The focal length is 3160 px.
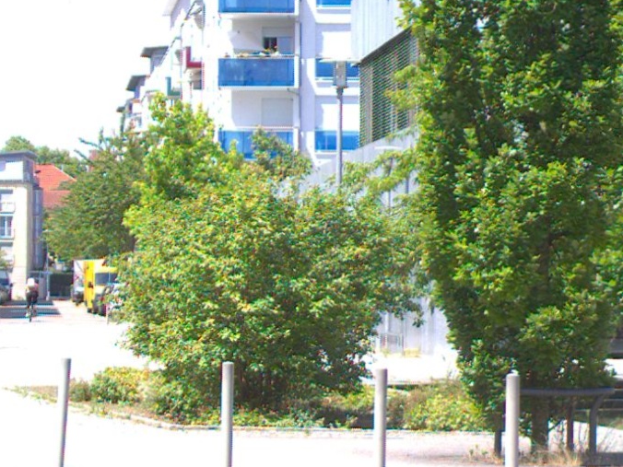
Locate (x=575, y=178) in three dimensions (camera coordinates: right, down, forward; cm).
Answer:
(217, -45, 2601)

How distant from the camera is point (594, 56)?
26.3 m

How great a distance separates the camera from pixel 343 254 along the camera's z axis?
3331 centimetres

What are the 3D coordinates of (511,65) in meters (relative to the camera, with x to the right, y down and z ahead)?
(1.66, -1.38, 26.32)

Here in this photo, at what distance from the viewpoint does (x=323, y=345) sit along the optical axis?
33364mm

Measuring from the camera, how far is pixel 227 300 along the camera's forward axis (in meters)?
33.0

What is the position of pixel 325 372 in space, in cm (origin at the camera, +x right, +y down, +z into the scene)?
(15, 146, 3331)

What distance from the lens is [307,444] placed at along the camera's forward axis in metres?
28.0

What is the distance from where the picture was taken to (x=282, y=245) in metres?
32.8

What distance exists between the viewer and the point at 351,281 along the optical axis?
1306 inches

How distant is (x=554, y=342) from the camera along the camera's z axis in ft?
85.4

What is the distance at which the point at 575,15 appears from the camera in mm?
26014
